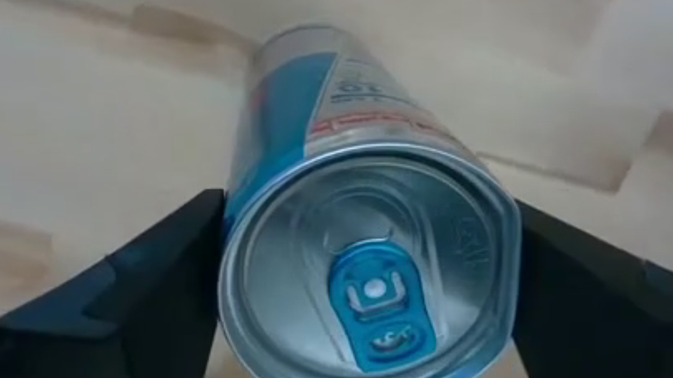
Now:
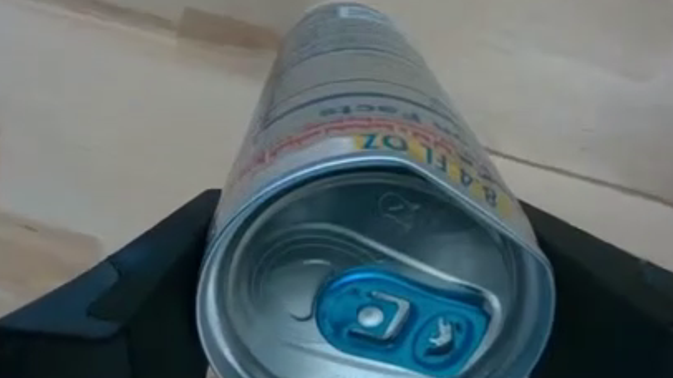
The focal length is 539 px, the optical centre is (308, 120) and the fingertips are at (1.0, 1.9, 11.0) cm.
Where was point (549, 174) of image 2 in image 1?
[487, 162]
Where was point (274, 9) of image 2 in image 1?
[226, 5]
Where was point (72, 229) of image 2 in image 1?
[25, 227]
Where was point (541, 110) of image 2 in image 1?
[477, 102]
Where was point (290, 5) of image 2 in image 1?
[243, 3]
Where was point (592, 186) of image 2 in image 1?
[523, 171]
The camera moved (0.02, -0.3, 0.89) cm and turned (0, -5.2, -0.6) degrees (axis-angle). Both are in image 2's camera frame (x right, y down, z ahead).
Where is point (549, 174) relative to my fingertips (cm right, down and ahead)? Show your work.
Match in image 1: (487, 162)
Lens distortion: small
Without the rotation = (487, 162) rotated by (0, 5.2, 0.6) degrees = (543, 166)
Disparity in y = 166 - 174 = -8 px, too small to triangulate
Depth ≈ 21.6 cm
Right of the camera = (x - centre x) · depth / focal length = (549 - 308) · 21.6 / 539 = 9.7 cm
Down from the camera = (y - centre y) · depth / focal length = (174 - 120) · 21.6 / 539 = 2.2 cm
From the fingertips = (right, down, depth) - fingertips = (9.7, 2.2, 21.6) - (1.0, 1.9, 11.0) = (8.7, 0.3, 10.6) cm
Is that point where the fingertips would close? no
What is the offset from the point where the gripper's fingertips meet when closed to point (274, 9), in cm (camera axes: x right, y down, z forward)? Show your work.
Match in image 1: (226, 5)
Lens distortion: small
Without the rotation = (226, 5) rotated by (0, 5.2, 0.6) degrees = (277, 6)
Disparity in x = 277 - 274 = 3 px, too small to triangulate
Depth ≈ 19.9 cm
Right of the camera = (x - centre x) · depth / focal length = (274 - 308) · 19.9 / 539 = -1.3 cm
Down from the camera = (y - centre y) · depth / focal length = (9 - 120) · 19.9 / 539 = -4.1 cm
From the fingertips = (right, down, depth) - fingertips = (-1.3, -4.1, 19.9) - (1.0, 1.9, 11.0) = (-2.3, -6.0, 8.9) cm
Is that point where the fingertips would close? no
